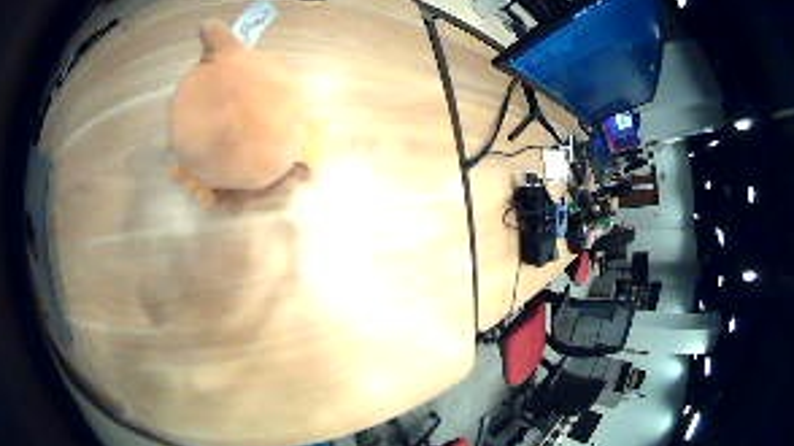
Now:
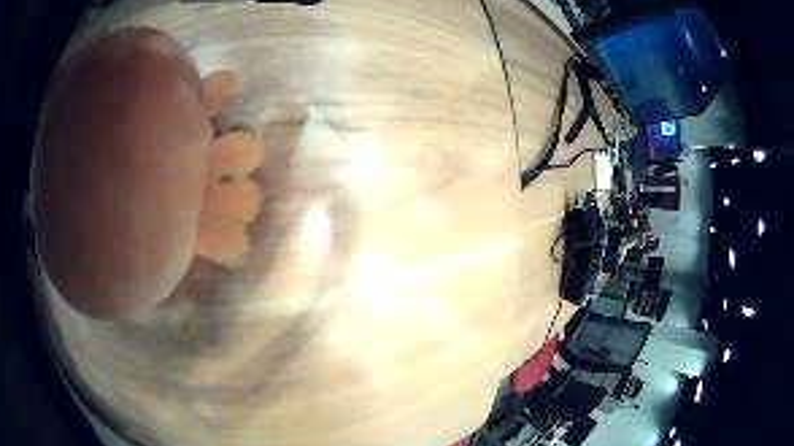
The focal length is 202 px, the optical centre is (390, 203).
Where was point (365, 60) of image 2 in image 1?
[364, 90]
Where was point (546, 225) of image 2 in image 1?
[495, 199]
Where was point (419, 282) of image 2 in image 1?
[396, 203]
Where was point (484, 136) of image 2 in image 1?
[429, 128]
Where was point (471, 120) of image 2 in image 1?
[420, 120]
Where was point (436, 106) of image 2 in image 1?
[400, 113]
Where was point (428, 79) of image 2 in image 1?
[395, 99]
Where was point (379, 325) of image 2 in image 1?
[374, 227]
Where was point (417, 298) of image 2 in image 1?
[395, 213]
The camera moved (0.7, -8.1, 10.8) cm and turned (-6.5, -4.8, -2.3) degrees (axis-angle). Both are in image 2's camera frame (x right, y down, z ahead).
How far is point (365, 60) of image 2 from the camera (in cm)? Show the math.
Same point in image 1: (364, 90)
Lens distortion: too large to triangulate
Depth ≈ 11.2 cm
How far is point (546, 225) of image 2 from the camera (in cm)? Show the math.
Same point in image 1: (495, 199)
Lens distortion: too large to triangulate
Depth ≈ 26.6 cm
